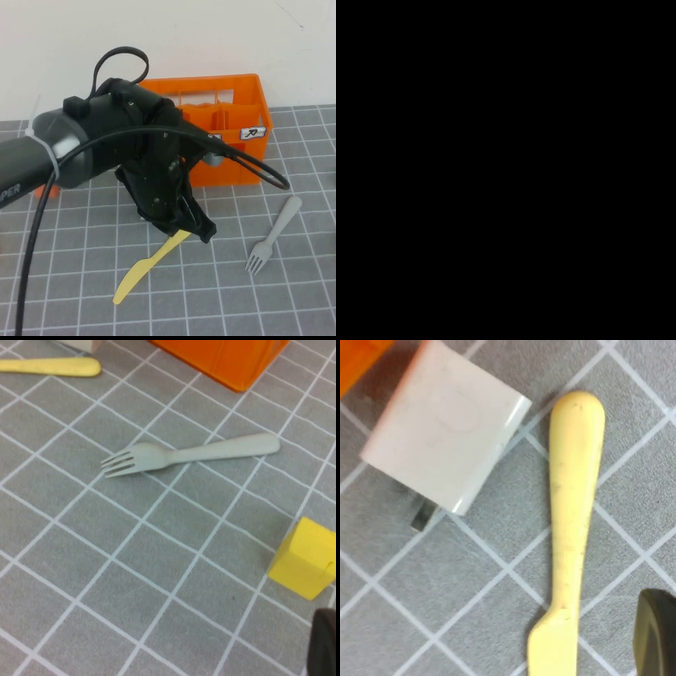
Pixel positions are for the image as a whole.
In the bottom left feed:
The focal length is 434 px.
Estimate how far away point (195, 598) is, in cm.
29.1
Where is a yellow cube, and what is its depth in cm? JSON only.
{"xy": [308, 557], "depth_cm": 28.4}
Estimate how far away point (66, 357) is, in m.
0.39
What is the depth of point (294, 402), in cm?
42.5
